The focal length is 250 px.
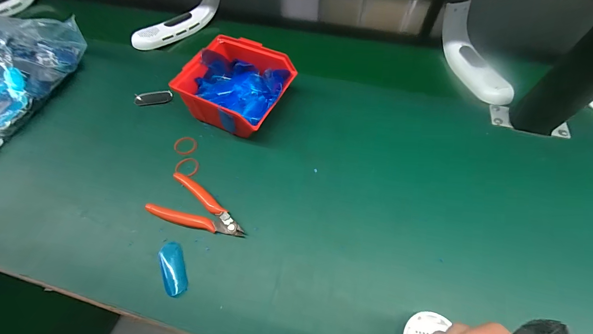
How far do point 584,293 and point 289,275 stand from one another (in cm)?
30.5

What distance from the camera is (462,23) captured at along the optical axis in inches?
17.50

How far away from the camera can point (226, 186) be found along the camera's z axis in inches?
12.77

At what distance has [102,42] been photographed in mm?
452

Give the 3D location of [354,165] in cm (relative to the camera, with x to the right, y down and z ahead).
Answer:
(7.8, -0.2, 33.6)

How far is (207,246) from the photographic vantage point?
289 mm

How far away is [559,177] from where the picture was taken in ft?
1.070

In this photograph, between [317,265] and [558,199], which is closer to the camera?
[317,265]

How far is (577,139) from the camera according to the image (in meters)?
0.359

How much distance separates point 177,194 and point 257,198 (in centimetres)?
11.0

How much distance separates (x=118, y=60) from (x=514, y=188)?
0.639m

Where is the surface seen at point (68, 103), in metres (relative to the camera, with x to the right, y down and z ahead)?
(-0.365, -0.102, 0.402)

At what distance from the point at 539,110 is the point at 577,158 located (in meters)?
0.096

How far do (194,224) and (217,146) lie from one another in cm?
11.3

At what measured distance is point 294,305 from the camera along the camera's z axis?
25.8 centimetres

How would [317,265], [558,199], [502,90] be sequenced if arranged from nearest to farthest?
[317,265] < [558,199] < [502,90]

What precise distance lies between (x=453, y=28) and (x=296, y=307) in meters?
0.518

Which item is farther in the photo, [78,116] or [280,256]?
[78,116]

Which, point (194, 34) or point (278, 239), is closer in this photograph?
point (278, 239)

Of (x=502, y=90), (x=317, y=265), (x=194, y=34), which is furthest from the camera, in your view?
(x=194, y=34)

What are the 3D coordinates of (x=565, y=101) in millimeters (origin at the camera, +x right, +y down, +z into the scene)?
(325, -79, 304)

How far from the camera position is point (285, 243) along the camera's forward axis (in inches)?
11.27

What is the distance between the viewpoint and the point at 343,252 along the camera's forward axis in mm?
283
